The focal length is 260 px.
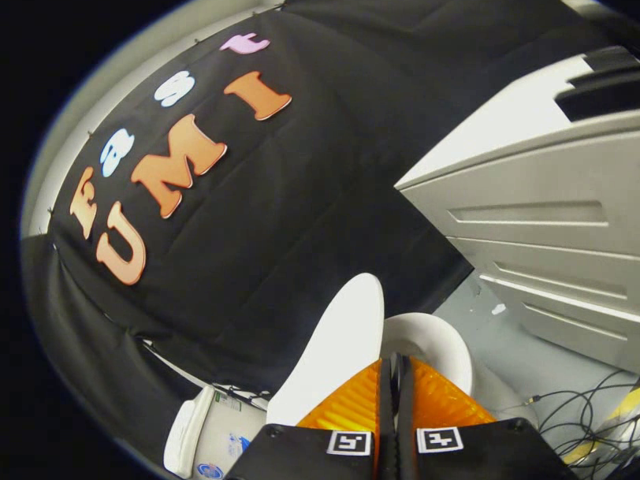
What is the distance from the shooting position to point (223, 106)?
991 mm

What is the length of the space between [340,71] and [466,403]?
4.523 ft

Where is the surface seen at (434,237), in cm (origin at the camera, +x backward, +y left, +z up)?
(-112.0, -53.0, 1.7)

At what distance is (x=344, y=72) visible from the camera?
1006 mm

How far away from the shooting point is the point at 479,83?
72.9cm

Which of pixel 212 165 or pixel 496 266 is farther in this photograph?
pixel 212 165

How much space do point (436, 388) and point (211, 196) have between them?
3.624 feet

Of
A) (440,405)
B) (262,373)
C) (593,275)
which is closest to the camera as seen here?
(440,405)

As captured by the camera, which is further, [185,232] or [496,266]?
[185,232]

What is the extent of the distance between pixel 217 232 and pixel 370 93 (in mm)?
979

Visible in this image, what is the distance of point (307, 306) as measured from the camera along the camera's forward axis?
3.627 ft

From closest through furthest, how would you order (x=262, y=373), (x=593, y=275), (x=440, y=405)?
(x=440, y=405) → (x=593, y=275) → (x=262, y=373)

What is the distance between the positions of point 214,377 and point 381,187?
4.653 ft

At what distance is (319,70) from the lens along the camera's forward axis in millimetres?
1001

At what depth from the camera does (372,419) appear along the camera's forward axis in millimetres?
73

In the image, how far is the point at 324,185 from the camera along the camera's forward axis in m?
1.058

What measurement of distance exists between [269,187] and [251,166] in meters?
0.133

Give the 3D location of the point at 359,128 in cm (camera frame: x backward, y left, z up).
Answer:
(-104.5, -13.9, 57.2)

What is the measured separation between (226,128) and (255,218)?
0.495m

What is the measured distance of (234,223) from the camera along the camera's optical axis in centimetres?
104.1

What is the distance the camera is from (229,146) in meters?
1.010

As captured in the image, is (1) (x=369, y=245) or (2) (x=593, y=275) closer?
(2) (x=593, y=275)

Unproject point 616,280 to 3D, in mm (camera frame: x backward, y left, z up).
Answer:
(-110, -260, -38)
